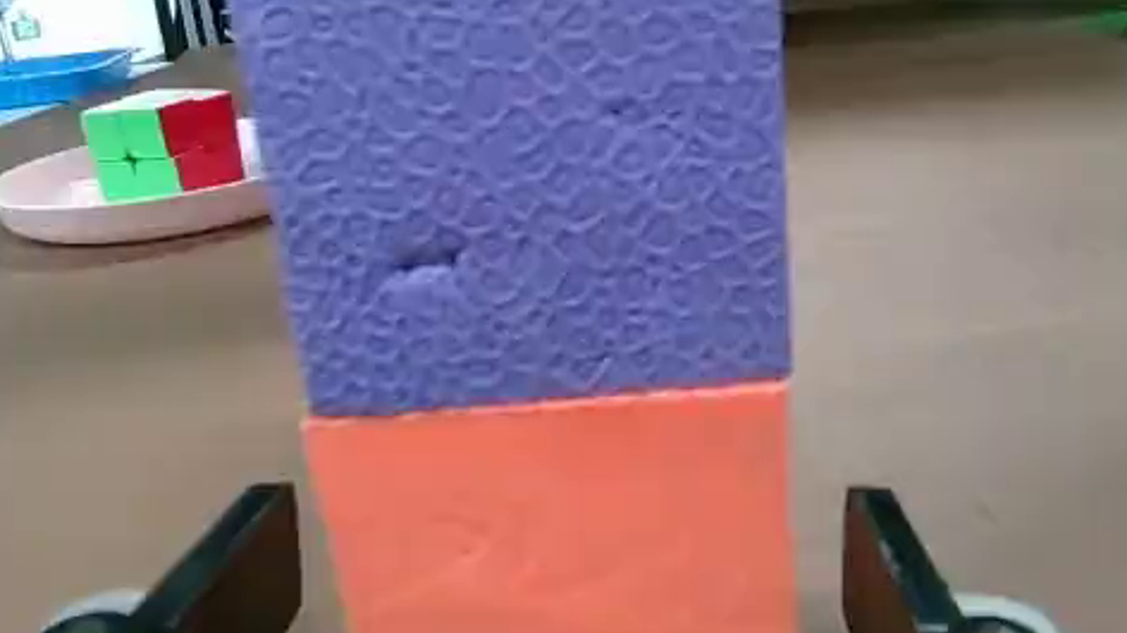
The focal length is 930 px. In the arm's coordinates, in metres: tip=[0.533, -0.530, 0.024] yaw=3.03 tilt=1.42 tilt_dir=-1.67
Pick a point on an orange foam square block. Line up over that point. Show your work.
Orange foam square block: at (567, 569)
Where the gripper would land: (595, 625)
Error right in the image ≈ 0.003 m
Error up in the image ≈ -0.037 m, ignoring height (the point only appears above the landing spot because of the viewpoint)
Image right, in the arm's axes = (cos(yaw), sin(yaw)) = (cos(3.03), sin(3.03)) = (-0.994, 0.111)
Image up, in the arm's axes = (-sin(yaw), cos(yaw)) = (-0.111, -0.994)
Move = error right · image right + error up · image up = 0.003 · (-0.994, 0.111) + (-0.037) · (-0.111, -0.994) = (0.001, 0.037) m
Target = tip + move = (0.533, -0.530) + (0.001, 0.037) = (0.534, -0.493) m
Length of the move = √(0.001² + 0.037²) = 0.037 m
Lined up before the move (within 0.02 m)? 0.037 ≥ 0.02, so no
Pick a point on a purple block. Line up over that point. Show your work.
Purple block: at (519, 80)
Where the gripper would land: (595, 625)
Error right in the image ≈ 0.005 m, ignoring height (the point only appears left of the landing spot because of the viewpoint)
Error up in the image ≈ -0.036 m, ignoring height (the point only appears above the landing spot because of the viewpoint)
Image right, in the arm's axes = (cos(yaw), sin(yaw)) = (cos(3.03), sin(3.03)) = (-0.994, 0.111)
Image up, in the arm's axes = (-sin(yaw), cos(yaw)) = (-0.111, -0.994)
Move = error right · image right + error up · image up = 0.005 · (-0.994, 0.111) + (-0.036) · (-0.111, -0.994) = (-0.001, 0.036) m
Target = tip + move = (0.533, -0.530) + (-0.001, 0.036) = (0.532, -0.494) m
Length of the move = √((-0.001)² + 0.036²) = 0.036 m
Lined up before the move (within 0.02 m)? 0.036 ≥ 0.02, so no
